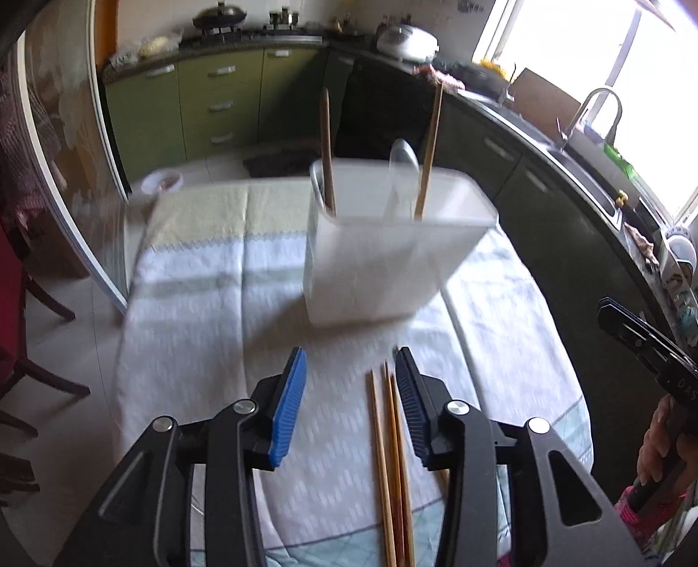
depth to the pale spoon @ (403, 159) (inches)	7.9
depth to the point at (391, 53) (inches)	41.7
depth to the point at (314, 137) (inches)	69.1
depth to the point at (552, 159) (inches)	26.6
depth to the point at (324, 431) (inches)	9.0
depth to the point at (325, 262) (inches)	7.5
